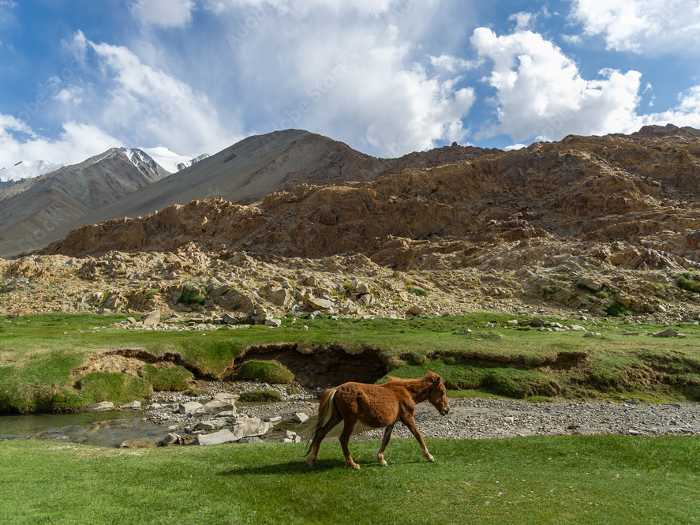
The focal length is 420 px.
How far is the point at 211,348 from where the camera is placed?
21656 millimetres

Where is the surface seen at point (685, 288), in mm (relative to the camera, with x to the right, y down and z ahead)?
(28123, 2196, 35245)

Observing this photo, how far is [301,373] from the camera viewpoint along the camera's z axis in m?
21.6

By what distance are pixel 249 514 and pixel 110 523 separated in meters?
2.02

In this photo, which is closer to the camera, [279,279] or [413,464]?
[413,464]

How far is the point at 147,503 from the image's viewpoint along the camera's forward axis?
7.04 metres

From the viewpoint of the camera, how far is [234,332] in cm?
2459

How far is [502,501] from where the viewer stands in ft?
23.9

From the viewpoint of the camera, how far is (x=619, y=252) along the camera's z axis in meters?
48.0

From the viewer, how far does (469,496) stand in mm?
7508

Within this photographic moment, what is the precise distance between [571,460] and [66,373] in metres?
18.6

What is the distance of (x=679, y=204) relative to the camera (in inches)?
2463

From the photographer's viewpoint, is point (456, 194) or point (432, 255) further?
point (456, 194)

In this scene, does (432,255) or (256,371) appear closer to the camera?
(256,371)

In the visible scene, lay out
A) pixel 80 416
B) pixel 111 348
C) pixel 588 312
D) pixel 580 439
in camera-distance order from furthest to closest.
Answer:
1. pixel 588 312
2. pixel 111 348
3. pixel 80 416
4. pixel 580 439

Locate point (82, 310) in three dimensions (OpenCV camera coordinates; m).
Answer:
(-20.83, 3.76, 32.94)

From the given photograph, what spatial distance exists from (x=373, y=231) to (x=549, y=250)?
32.6 metres

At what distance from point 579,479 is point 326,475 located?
506 cm

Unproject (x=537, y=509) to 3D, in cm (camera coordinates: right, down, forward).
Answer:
(309, 409, 696)

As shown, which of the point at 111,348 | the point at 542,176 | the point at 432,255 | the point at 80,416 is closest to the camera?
the point at 80,416

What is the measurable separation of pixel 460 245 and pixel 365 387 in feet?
189

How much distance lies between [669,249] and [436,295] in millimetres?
33295

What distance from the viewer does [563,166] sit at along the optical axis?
3079 inches
